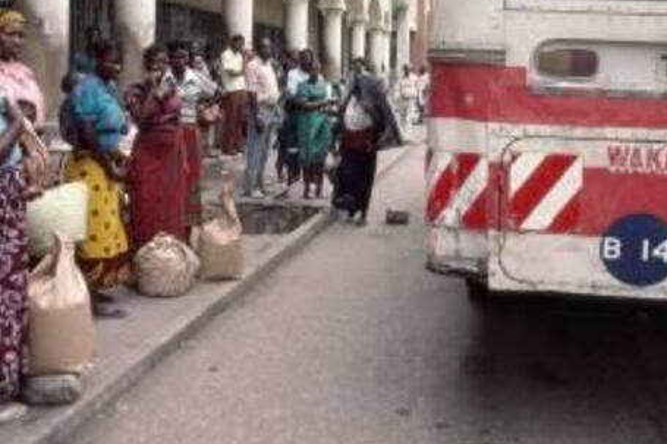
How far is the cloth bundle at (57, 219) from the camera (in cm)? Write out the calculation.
Endpoints: (85, 183), (31, 255)
Physical span ≈ 41.5 cm
Span in pixels = √((85 − 31)² + (255 − 183)²) = 90 px
Focal length ≈ 1060 px
Distance = focal length × physical span / span in pixels = 1060 × 41.5 / 90 = 488.8 cm
